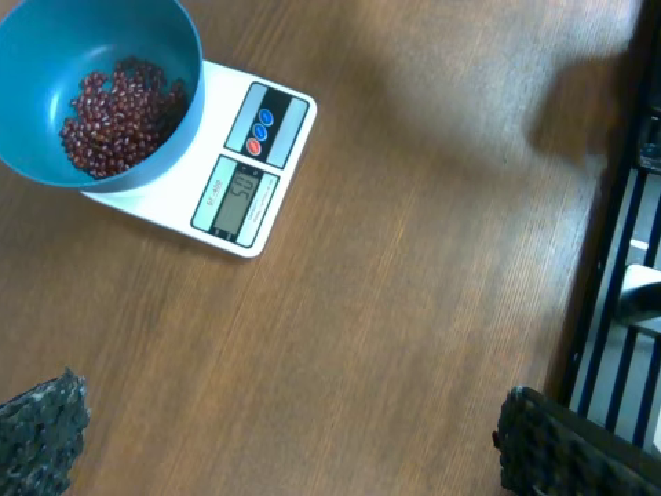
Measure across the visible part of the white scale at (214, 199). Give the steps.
Physical size ≈ 15.3 cm
Opposite edges: (172, 228), (233, 69)
Size in the image = sqrt((233 - 172)^2 + (228 - 69)^2) = 170 px
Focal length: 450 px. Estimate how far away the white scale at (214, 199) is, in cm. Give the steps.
Depth = focal length * physical size / size in the image = 450 * 15.3 / 170 = 40.5 cm
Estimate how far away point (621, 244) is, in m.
0.347
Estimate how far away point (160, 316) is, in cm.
37.8
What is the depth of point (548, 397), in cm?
34.5
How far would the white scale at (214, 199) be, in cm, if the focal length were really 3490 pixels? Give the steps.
Depth = focal length * physical size / size in the image = 3490 * 15.3 / 170 = 314.1 cm
